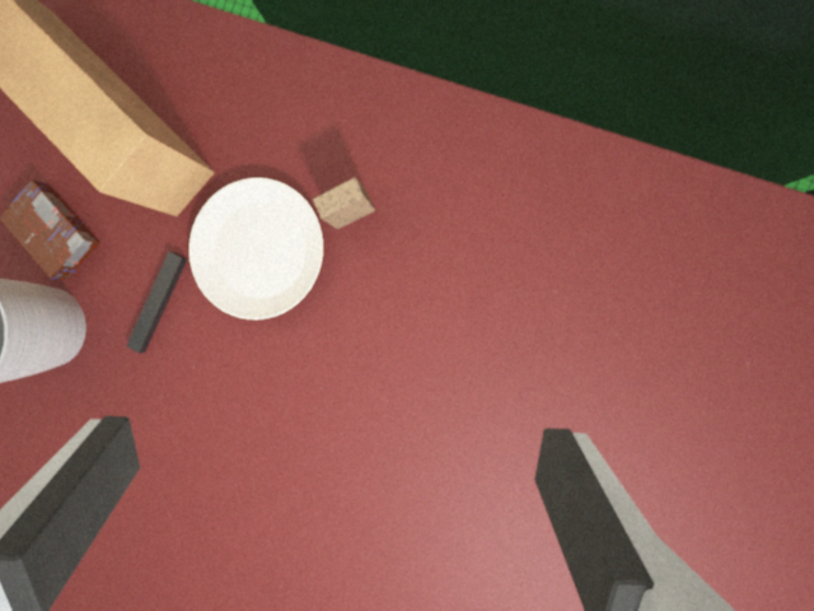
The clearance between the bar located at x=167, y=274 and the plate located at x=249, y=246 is 14 mm.
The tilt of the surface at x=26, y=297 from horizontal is 87 degrees.
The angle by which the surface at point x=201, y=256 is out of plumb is 55 degrees.
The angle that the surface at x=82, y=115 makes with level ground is 0 degrees.
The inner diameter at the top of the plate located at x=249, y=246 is 130 mm.
